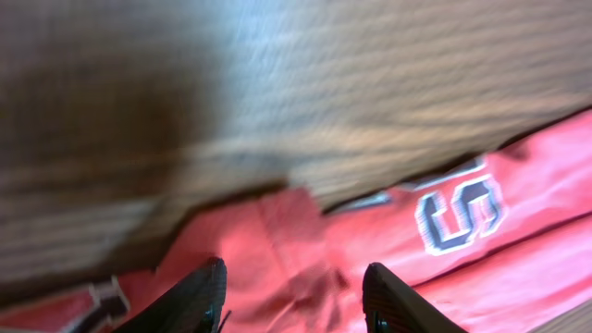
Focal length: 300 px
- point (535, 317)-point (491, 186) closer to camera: point (491, 186)
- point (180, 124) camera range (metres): 0.108
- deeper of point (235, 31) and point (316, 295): point (316, 295)
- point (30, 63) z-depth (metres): 0.089
